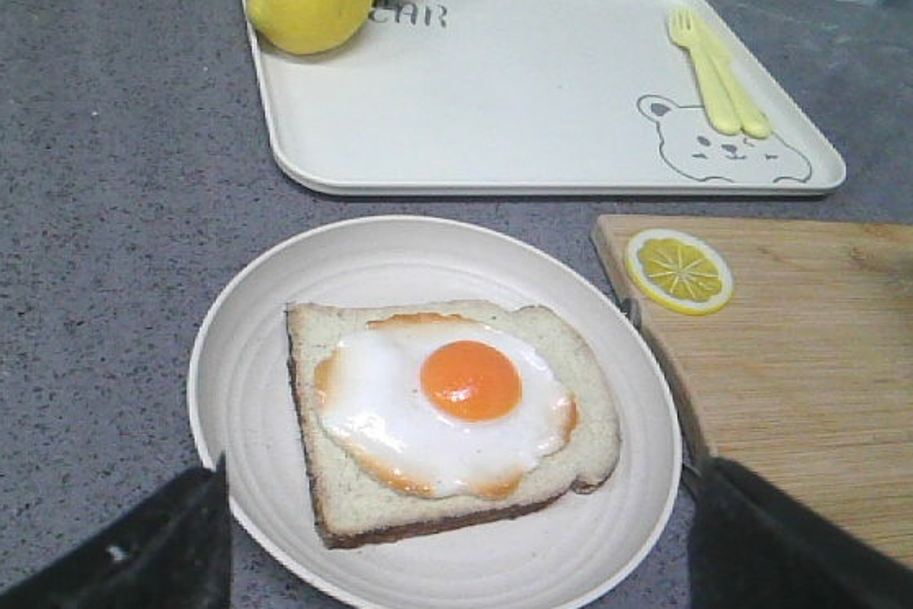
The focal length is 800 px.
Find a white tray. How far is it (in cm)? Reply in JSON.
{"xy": [491, 81], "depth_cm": 54.3}
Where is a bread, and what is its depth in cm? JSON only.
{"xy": [360, 511], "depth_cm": 28.9}
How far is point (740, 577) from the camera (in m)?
0.093
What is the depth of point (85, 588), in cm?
7.5
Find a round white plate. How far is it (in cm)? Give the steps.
Location: (530, 568)
Edges: (200, 329), (668, 516)
Apparent size = sqrt((668 - 200)**2 + (516 - 329)**2) = 504 px
Physical size ~ 19.5 cm
Depth = focal length * physical size / apparent size = 800 * 19.5 / 504 = 31.0 cm
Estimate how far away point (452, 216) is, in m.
0.437
